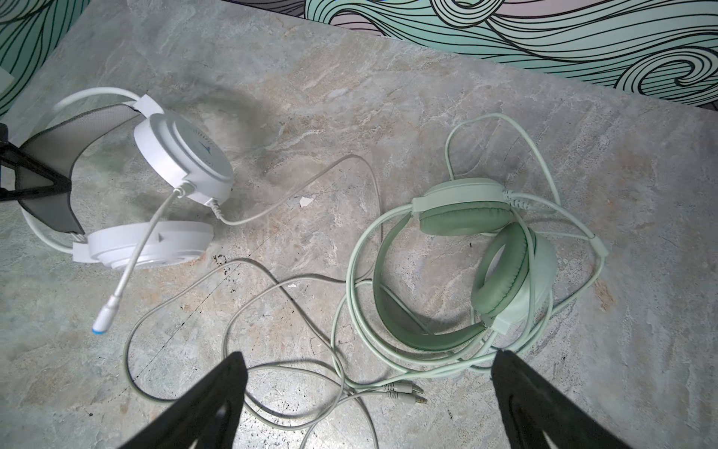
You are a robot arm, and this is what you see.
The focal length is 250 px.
the green headphones near (462, 206) horizontal offset from tool tip:
Right 4 inches
range to the green headphones near (462, 206):
10 inches
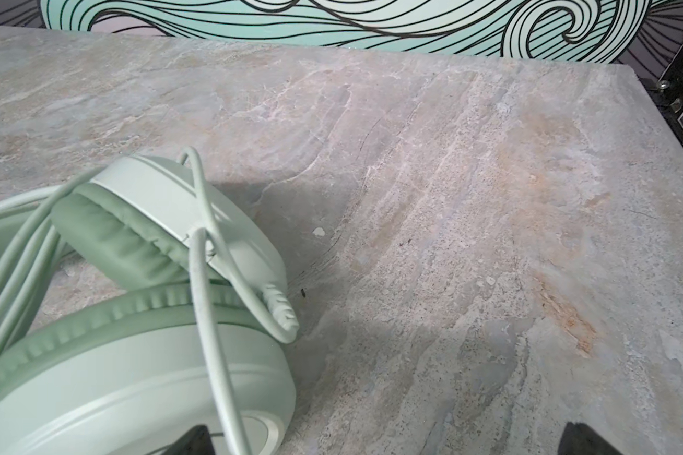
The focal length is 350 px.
the mint headset horizontal offset from tool tip:
Left 3 inches
range to the mint headset:
4 inches
